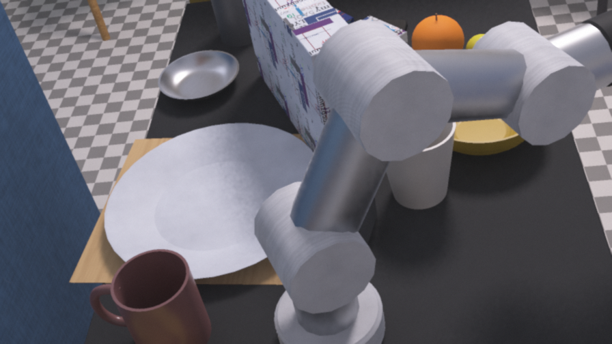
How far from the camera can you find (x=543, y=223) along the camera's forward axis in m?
0.862

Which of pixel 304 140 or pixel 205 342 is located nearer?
pixel 205 342

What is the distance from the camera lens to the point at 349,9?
1.260 meters

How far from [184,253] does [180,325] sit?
0.486 feet

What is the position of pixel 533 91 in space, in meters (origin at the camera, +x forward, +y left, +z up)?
(0.675, -0.195, 0.069)

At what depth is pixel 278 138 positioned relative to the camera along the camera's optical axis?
1015 millimetres

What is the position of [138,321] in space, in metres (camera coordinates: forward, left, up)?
(0.753, 0.159, -0.143)

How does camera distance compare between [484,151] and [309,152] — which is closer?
[484,151]

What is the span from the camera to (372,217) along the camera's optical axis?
89.0 cm

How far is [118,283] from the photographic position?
784mm

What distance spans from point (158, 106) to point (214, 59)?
115 mm

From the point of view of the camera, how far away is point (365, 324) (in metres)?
0.757

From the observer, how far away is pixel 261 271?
0.874 meters

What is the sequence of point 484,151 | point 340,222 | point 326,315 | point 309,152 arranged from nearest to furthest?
point 340,222 < point 326,315 < point 484,151 < point 309,152

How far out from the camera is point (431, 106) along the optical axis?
2.010 feet

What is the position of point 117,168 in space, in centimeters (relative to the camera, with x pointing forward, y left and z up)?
(218.2, 52.0, 0.8)

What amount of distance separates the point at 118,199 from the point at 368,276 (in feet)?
1.315

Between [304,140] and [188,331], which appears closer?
[188,331]

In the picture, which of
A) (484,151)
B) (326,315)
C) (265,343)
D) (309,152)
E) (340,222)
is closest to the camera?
(340,222)

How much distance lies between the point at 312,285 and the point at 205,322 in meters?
0.178

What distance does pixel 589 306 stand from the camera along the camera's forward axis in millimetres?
773

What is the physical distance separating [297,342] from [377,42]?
303mm

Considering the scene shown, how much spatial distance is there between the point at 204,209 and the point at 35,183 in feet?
2.044
